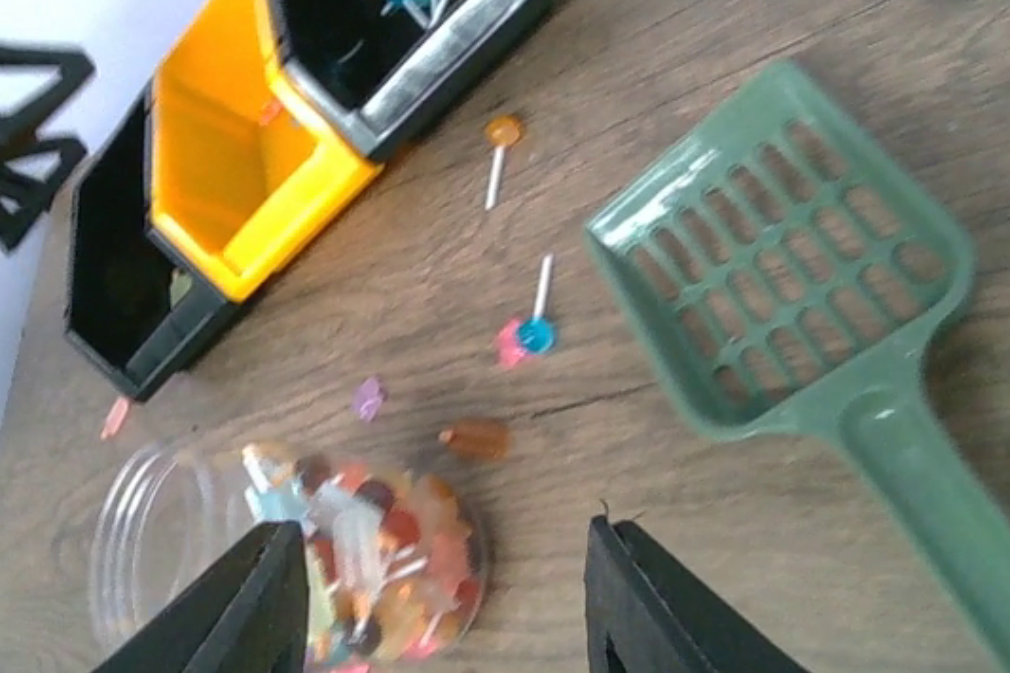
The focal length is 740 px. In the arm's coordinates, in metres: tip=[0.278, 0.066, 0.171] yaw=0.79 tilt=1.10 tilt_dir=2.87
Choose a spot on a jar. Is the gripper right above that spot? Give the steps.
Jar: at (395, 548)
Going straight down, the gripper lands at: (847, 613)
Error right in the picture ~ -0.124 m
Error up in the picture ~ 0.022 m
Picture right, in the arm's axes = (cos(yaw), sin(yaw)) = (cos(0.79), sin(0.79)) = (0.704, 0.710)
Picture up, in the arm's axes = (-sin(yaw), cos(yaw)) = (-0.710, 0.704)
Move = error right * picture right + error up * picture up = -0.124 * (0.704, 0.710) + 0.022 * (-0.710, 0.704) = (-0.103, -0.073) m
New position = tip + move = (0.278, 0.066) + (-0.103, -0.073) = (0.175, -0.007) m
Distance to move = sqrt((-0.103)**2 + (-0.073)**2) = 0.126 m
Lined up (within 0.02 m)? 0.126 >= 0.02, so no
